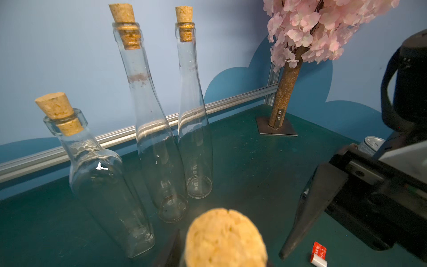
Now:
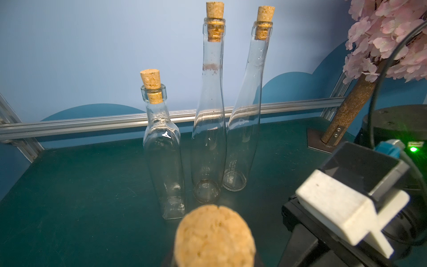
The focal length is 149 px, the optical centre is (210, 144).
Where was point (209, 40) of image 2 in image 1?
[126, 48]
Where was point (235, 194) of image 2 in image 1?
[203, 200]
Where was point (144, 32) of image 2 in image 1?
[53, 47]
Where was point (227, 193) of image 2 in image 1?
[195, 202]
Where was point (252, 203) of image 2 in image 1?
[222, 202]
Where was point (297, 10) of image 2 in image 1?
[221, 11]
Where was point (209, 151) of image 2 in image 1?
[162, 168]
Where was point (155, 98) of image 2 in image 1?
[69, 129]
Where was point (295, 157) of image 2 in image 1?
[251, 146]
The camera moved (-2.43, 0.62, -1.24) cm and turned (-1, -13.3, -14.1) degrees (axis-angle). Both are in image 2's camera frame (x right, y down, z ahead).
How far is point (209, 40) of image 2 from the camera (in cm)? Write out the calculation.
In image 1: (126, 48)
Lens distortion: small, but non-square pixels can throw off triangulation
Depth: about 18.9 cm
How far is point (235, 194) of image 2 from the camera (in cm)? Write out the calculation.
In image 1: (203, 200)
Lens distortion: small, but non-square pixels can throw off triangulation
Depth: about 37.6 cm
